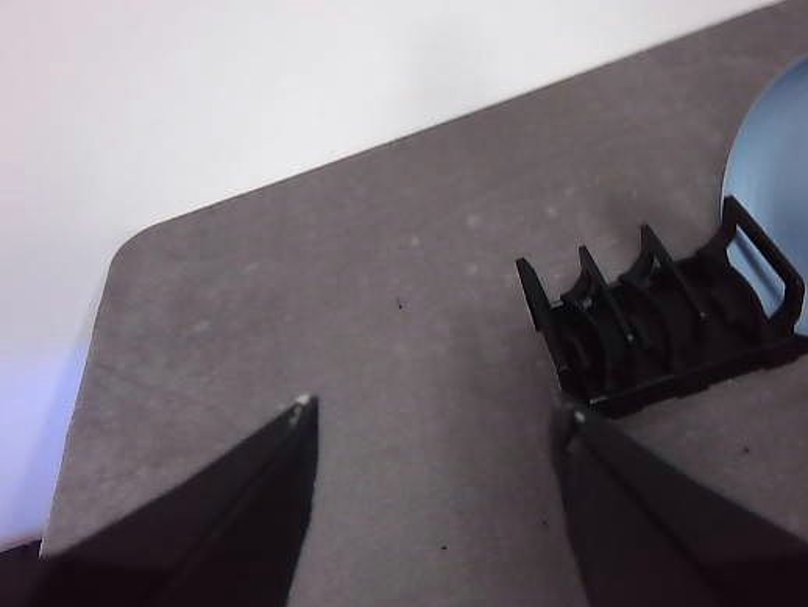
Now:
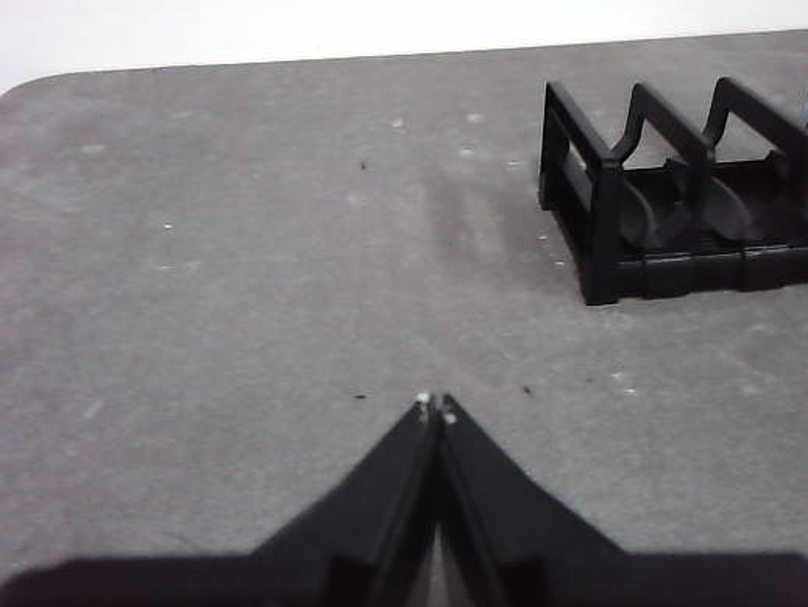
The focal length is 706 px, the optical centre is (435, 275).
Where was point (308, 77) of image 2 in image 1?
[333, 191]
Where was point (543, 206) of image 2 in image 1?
[536, 327]
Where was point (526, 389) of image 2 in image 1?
[542, 521]
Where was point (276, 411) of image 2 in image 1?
[395, 569]
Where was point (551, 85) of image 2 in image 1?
[519, 259]
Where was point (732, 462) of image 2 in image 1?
hidden
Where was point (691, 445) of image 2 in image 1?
hidden
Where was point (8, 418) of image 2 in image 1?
hidden
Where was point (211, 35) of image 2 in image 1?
[246, 168]
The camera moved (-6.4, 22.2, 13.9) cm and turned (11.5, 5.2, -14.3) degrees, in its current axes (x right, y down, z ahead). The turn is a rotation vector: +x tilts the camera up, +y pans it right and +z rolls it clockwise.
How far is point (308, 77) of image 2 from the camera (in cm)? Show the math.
Same point in image 1: (333, 191)
Lens distortion: small
With the camera's turn undone = (333, 191) rotated by (-11.5, -5.2, 14.3) degrees = (275, 301)
Disparity in y = 301 - 77 = 224 px
Pixels from centre = 301 - 275 = 26 px
Depth = (focal length * move down - pixels from centre * move ahead) / disparity = (706 * 22.2 - 26 * 13.9) / 224 = (15673.2 - 361.4) / 224 = 15311.8 / 224 = 68.4 cm
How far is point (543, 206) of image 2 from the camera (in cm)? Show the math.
Same point in image 1: (536, 327)
Lens distortion: small
With the camera's turn undone = (536, 327) rotated by (-11.5, -5.2, 14.3) degrees = (440, 488)
Disparity in y = 488 - 206 = 282 px
Pixels from centre = 488 - 275 = 213 px
Depth = (focal length * move down - pixels from centre * move ahead) / disparity = (706 * 22.2 - 213 * 13.9) / 282 = (15673.2 - 2960.7) / 282 = 12712.5 / 282 = 45.1 cm
